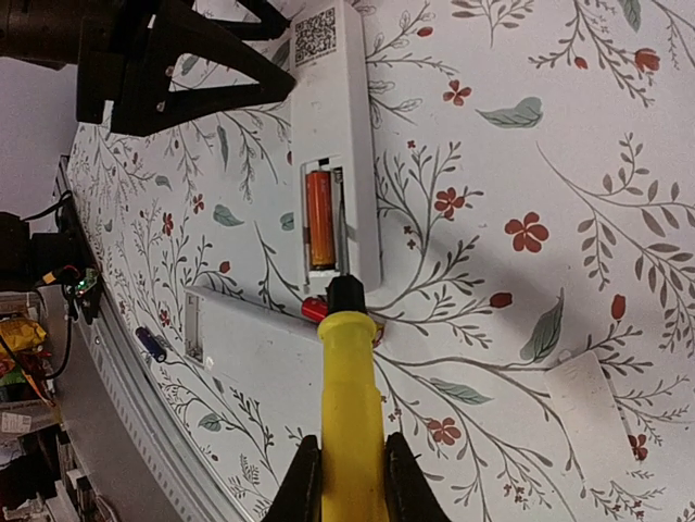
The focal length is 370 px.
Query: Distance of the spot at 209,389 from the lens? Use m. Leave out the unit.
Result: 0.249
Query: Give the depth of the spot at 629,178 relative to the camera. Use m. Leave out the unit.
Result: 0.112
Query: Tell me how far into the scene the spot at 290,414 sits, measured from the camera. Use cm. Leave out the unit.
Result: 18.3
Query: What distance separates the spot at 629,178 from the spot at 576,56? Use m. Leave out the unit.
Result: 0.056
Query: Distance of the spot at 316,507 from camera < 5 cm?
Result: Nope
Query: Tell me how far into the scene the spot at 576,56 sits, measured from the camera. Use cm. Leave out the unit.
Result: 11.9
